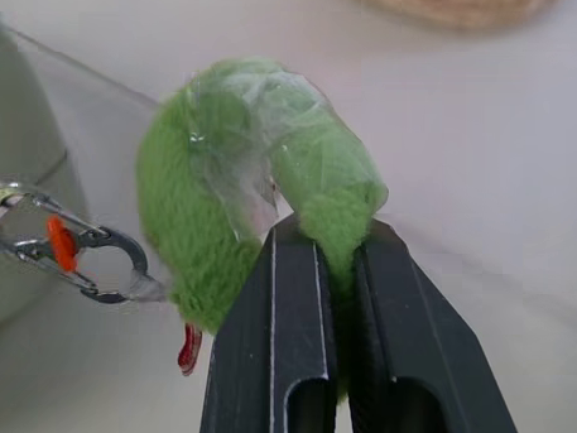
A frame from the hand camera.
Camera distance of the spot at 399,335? 63 millimeters
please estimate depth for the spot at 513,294 224 millimeters
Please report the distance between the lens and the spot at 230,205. 100 millimeters
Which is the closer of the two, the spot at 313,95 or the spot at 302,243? the spot at 302,243
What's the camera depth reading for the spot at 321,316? 64 millimeters
